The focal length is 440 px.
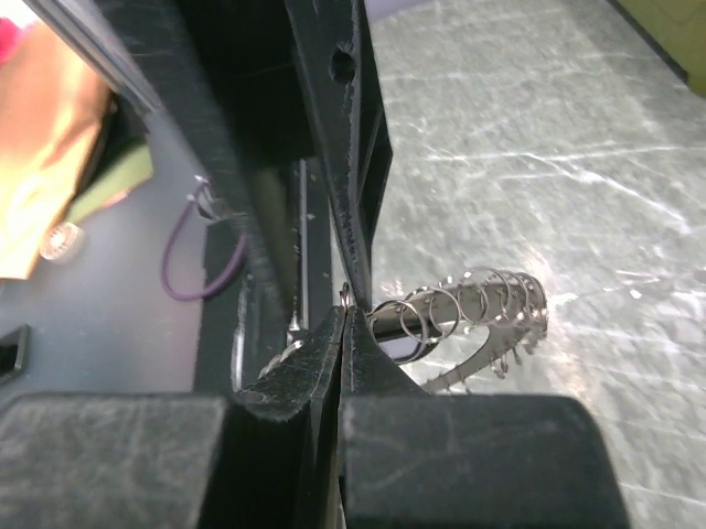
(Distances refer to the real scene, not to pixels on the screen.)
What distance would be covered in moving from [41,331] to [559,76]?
711 millimetres

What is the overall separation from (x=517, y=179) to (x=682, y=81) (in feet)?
0.60

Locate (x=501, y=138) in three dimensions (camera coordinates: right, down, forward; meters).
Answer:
(0.149, -0.132, 0.461)

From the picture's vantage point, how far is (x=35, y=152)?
703mm

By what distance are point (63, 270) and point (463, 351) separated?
0.57 metres

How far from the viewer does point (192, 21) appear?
12.0 centimetres

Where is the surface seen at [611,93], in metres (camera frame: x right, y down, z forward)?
(0.257, -0.174, 0.440)

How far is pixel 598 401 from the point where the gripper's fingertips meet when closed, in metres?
0.25

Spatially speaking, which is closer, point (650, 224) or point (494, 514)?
point (494, 514)

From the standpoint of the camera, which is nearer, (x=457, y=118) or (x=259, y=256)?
(x=259, y=256)

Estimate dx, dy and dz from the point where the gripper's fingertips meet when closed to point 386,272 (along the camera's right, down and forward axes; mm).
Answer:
(30, -8, 279)

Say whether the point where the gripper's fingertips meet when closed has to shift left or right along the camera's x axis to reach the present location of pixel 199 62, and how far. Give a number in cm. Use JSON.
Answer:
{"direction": "left", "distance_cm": 4.1}

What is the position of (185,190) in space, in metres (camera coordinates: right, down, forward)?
(-0.245, -0.101, 0.604)

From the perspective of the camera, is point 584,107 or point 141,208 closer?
point 584,107

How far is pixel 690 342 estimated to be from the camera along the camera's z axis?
0.31 m

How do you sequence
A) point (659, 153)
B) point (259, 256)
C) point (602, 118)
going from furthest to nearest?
1. point (602, 118)
2. point (659, 153)
3. point (259, 256)

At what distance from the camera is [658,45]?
1.472ft

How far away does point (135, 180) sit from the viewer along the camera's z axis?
0.66 meters

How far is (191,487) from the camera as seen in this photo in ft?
0.10

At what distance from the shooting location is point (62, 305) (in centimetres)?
57.6

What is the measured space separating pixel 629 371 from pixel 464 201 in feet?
0.69

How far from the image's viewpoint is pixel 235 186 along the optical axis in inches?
5.37

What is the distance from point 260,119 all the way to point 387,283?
0.28 meters

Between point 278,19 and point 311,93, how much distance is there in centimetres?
2.9

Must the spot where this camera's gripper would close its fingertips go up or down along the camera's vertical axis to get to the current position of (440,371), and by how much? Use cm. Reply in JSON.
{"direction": "down", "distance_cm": 7.3}

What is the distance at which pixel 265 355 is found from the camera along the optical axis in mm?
426

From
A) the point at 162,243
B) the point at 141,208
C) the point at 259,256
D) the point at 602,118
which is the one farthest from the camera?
the point at 141,208
